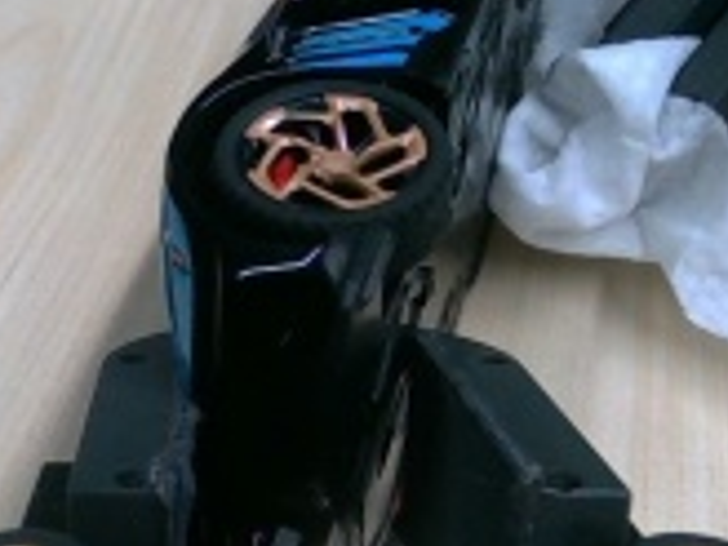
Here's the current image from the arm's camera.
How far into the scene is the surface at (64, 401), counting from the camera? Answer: 14.0cm.
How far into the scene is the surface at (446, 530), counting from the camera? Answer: 8.6cm.
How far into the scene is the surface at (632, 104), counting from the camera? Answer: 15.0cm.
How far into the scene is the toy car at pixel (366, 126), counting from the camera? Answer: 8.9cm.
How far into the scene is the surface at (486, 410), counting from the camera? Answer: 8.1cm.
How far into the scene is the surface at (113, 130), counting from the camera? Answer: 18.2cm.
